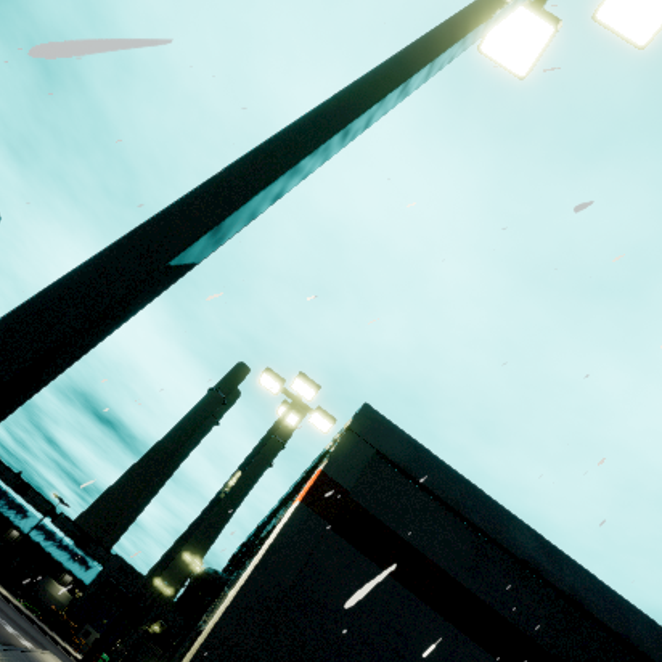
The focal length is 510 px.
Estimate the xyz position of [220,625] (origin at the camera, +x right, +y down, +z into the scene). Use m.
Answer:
(-2.34, 6.25, 10.69)

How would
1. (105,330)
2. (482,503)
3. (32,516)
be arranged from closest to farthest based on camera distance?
(105,330) < (482,503) < (32,516)

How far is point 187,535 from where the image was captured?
38.0 feet

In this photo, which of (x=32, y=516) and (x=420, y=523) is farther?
(x=32, y=516)

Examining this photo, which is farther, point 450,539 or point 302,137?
point 450,539

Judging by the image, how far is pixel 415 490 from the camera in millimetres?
13943

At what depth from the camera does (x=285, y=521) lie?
1224cm

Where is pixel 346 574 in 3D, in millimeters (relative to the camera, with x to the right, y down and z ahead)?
(353, 5873, 12232)

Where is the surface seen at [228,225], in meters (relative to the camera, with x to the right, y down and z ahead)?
(-0.40, -0.41, 2.02)

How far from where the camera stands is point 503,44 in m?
6.18

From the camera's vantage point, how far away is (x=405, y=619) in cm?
1211

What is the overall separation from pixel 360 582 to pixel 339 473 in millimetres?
2616

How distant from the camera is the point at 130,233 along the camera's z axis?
1773 millimetres

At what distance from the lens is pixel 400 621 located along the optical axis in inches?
475

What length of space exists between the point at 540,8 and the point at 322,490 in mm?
10733

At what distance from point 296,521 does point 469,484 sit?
5094mm

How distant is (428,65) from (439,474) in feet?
41.4

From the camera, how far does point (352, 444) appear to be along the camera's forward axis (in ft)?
45.5

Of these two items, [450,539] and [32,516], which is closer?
[450,539]

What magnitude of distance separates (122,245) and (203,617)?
21163 millimetres

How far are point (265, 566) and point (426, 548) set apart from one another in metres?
4.27

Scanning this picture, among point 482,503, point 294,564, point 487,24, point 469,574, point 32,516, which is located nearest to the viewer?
point 487,24

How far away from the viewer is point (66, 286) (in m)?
1.59
